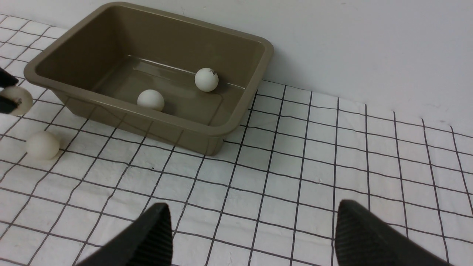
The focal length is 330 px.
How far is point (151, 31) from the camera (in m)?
0.590
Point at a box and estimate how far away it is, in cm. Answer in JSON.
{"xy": [137, 48], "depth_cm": 62.2}
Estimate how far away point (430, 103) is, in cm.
56.6
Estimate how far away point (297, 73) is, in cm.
59.8
